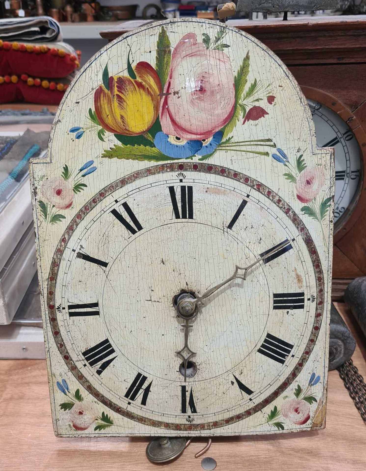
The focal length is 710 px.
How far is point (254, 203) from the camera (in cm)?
57.6
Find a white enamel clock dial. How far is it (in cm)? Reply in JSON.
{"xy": [183, 231], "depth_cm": 58.1}
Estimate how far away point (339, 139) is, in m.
0.74
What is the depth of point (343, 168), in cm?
75.1
